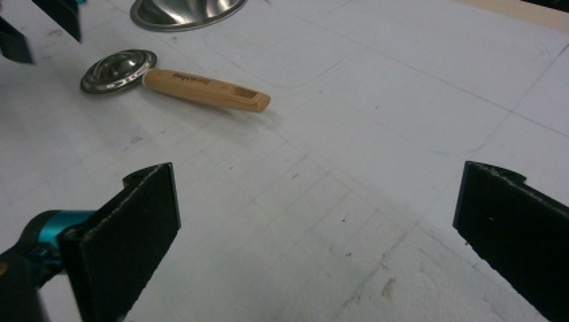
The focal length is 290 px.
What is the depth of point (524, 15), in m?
0.284
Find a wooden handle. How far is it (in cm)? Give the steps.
Location: (196, 89)
Edges: (203, 102), (209, 78)
Size in pixels = √((209 − 203)² + (102 − 78)²) = 25 px
Actual size ≈ 1.8 cm
Distance from the camera = focal length × actual size ÷ size in pixels = 290 × 1.8 ÷ 25 = 20.9 cm
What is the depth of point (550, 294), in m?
0.063
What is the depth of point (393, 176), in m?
0.183
